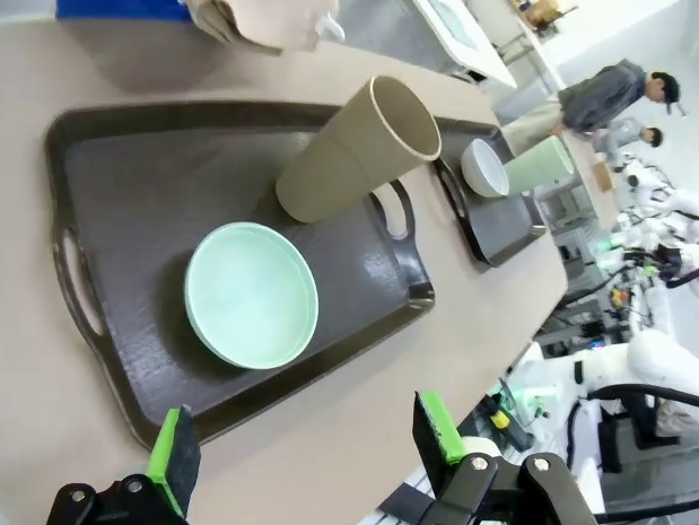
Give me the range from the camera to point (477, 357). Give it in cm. Close to 58.7 cm.
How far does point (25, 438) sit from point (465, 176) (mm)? Estimated: 726 mm.
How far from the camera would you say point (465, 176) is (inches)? Around 28.0 in.
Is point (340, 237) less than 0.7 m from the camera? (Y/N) Y.
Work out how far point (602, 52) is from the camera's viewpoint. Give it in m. Close to 2.867 m.
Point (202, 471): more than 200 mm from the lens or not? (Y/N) Y.
